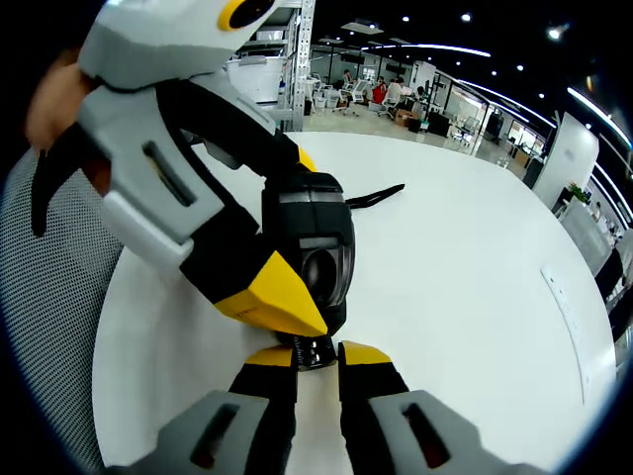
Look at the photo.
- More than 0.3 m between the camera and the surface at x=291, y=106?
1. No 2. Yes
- 2. Yes
